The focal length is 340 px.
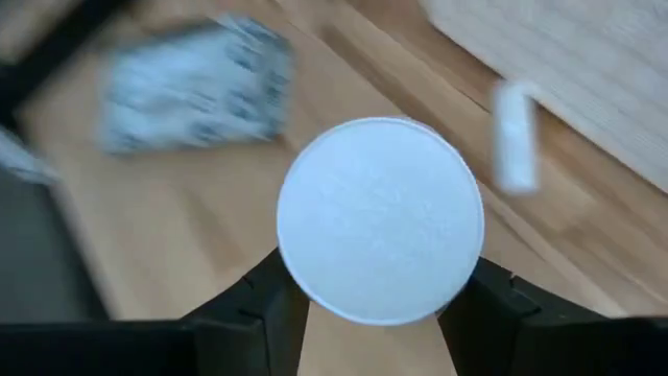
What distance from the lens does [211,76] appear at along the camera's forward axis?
29.7 centimetres

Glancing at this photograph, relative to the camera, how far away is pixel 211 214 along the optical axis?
12.32 inches

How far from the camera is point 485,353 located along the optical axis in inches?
2.74

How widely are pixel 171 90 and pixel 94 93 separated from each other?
17.2cm

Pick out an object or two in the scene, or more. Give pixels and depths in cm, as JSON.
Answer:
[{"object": "white-capped orange bottle", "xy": [380, 218], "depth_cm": 7.4}]

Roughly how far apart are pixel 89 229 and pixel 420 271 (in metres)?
0.396

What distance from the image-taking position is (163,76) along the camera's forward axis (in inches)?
12.28

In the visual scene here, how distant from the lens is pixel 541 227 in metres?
0.235

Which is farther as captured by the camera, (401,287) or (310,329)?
(310,329)

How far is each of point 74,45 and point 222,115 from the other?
31.0cm

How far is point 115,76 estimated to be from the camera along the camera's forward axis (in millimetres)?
330

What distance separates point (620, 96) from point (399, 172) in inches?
7.08

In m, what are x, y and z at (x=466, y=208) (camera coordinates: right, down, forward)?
(0.028, 0.004, 0.075)

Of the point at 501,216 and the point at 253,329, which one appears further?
the point at 501,216

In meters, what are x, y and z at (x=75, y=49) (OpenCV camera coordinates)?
(-0.342, -0.181, 0.433)

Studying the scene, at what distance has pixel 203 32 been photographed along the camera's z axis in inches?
12.19

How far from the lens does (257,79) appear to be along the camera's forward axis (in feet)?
0.990
